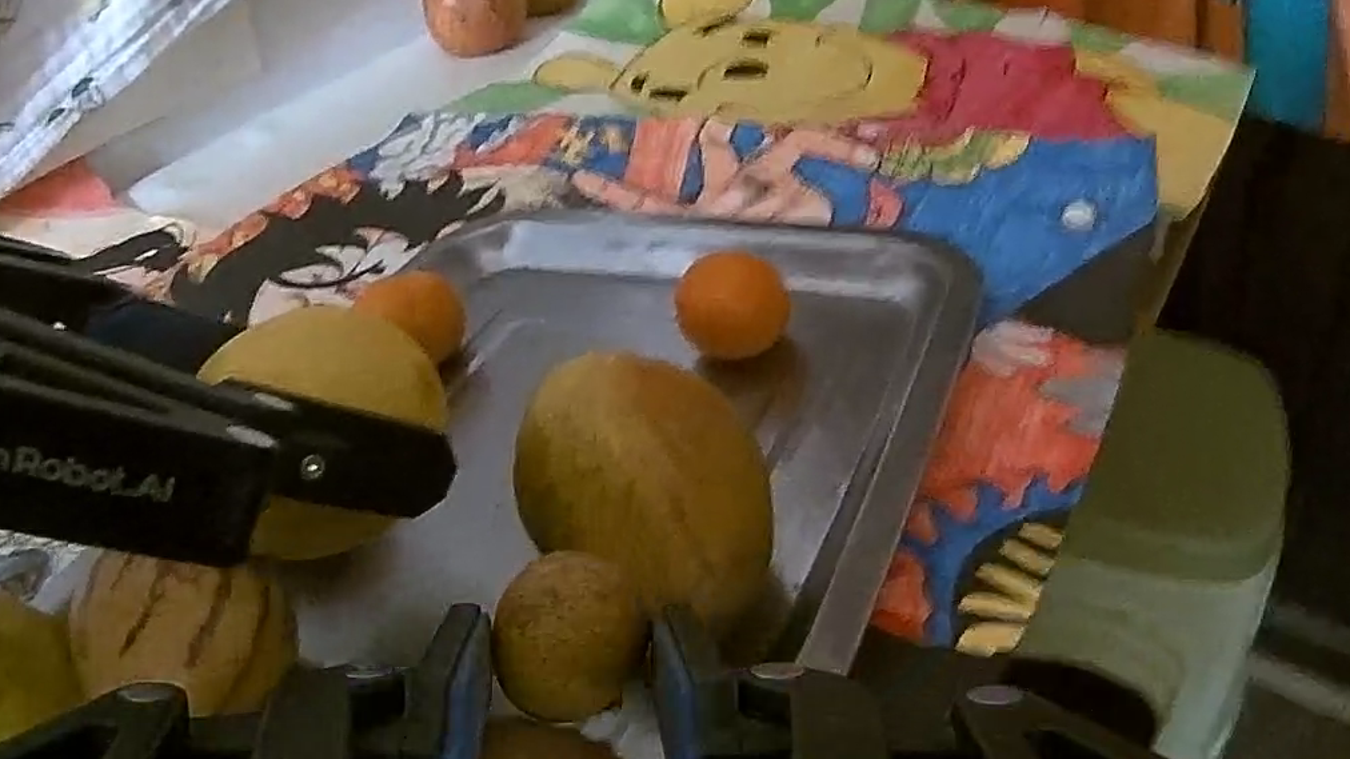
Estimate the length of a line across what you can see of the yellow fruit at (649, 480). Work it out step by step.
True size ≈ 6.0 cm
Edge pixels: (528, 410), (772, 551)
Apparent size = √((772 - 528)² + (551 - 410)²) = 282 px
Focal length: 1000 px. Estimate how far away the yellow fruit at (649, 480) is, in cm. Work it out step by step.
Distance from the camera = focal length × true size / apparent size = 1000 × 6.0 / 282 = 21.3 cm
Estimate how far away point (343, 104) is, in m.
0.565
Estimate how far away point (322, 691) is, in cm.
8.9
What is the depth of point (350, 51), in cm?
60.6
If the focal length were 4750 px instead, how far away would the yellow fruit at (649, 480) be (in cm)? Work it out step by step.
Distance from the camera = focal length × true size / apparent size = 4750 × 6.0 / 282 = 101.1 cm
